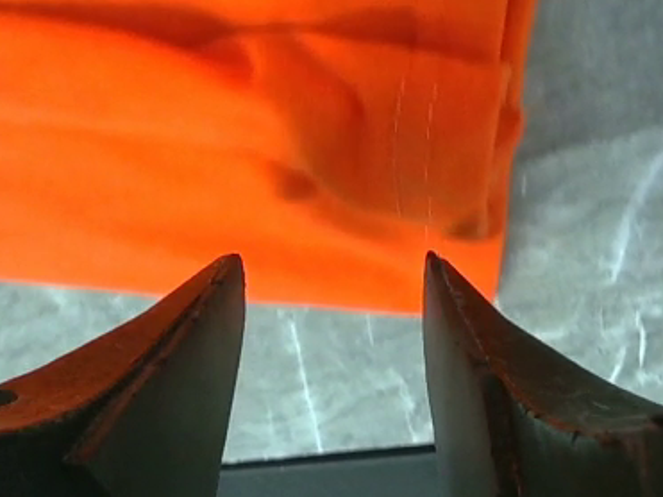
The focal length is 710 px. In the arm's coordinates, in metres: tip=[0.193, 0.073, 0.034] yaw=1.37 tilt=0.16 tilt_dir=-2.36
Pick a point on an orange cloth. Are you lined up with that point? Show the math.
Orange cloth: at (120, 24)
Where the gripper would land: (344, 206)
Offset right in the image ≈ -0.044 m
Offset up in the image ≈ 0.043 m
Image right, in the arm's axes = (cos(yaw), sin(yaw)) = (cos(1.37), sin(1.37)) = (0.199, 0.980)
Image up, in the arm's axes = (-sin(yaw), cos(yaw)) = (-0.980, 0.199)
Move = offset right × image right + offset up × image up = -0.044 × (0.199, 0.980) + 0.043 × (-0.980, 0.199) = (-0.051, -0.035) m
Goal = tip + move = (0.193, 0.073) + (-0.051, -0.035) = (0.142, 0.038) m
Distance to move = √((-0.051)² + (-0.035)²) = 0.062 m
Lined up (within 0.02 m)? 0.062 ≥ 0.02, so no
